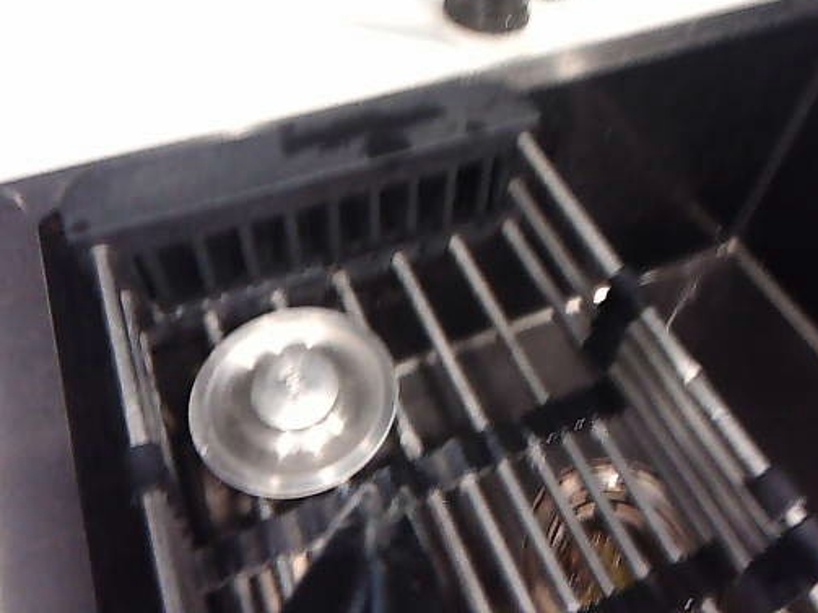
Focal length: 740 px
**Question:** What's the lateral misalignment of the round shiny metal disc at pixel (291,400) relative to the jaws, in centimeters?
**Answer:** From here, 6.0 centimeters to the left.

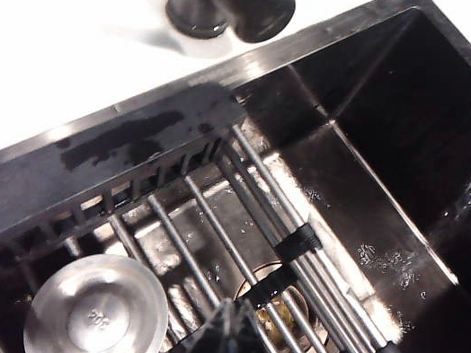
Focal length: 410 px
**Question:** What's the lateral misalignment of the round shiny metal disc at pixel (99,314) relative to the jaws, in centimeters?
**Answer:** From here, 10.4 centimeters to the left.

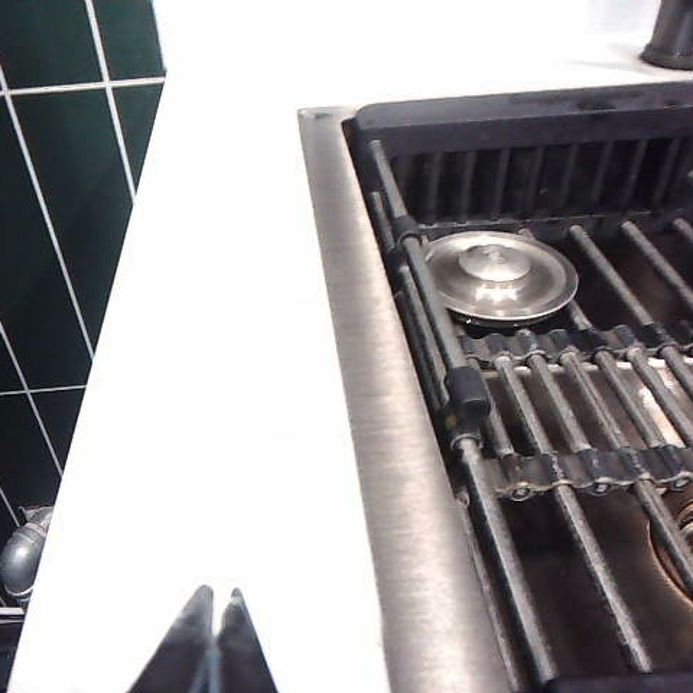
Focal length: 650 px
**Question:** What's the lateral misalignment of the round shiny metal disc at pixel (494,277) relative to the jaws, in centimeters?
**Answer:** From here, 11.7 centimeters to the right.

